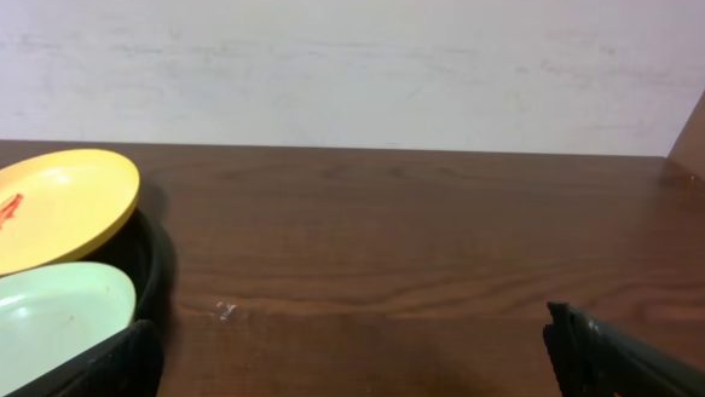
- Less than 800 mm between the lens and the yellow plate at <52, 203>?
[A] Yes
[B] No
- A
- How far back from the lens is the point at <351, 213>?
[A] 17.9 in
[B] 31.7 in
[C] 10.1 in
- A
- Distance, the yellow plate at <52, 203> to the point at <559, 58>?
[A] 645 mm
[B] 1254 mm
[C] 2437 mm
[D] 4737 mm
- A
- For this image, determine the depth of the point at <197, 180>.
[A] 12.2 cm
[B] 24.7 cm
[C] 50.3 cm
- C
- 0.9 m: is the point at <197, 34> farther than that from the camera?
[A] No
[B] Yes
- A
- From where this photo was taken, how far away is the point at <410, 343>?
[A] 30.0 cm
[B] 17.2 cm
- A
